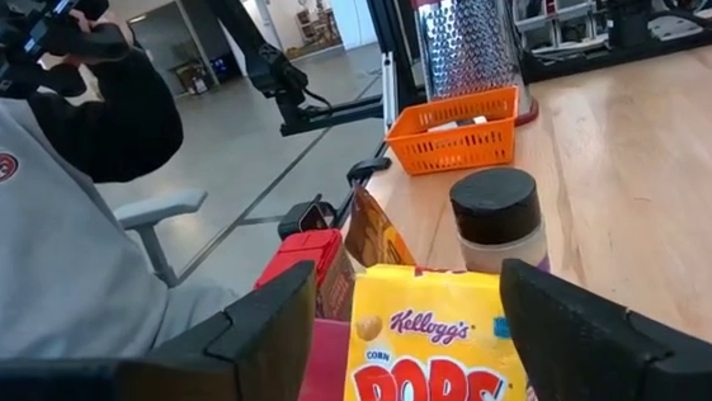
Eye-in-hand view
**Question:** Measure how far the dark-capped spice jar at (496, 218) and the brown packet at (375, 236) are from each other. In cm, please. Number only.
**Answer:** 6.1

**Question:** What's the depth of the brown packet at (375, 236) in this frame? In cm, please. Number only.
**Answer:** 20.8

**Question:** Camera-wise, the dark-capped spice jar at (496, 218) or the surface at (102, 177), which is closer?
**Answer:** dark-capped spice jar at (496, 218)

